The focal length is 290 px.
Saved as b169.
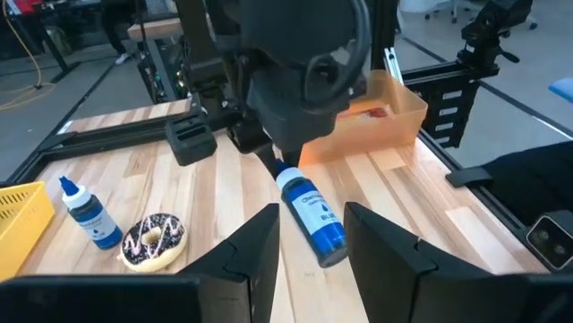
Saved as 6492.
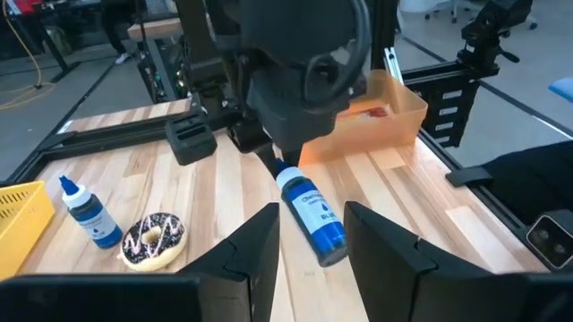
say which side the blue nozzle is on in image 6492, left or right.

left

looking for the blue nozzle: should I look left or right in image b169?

left

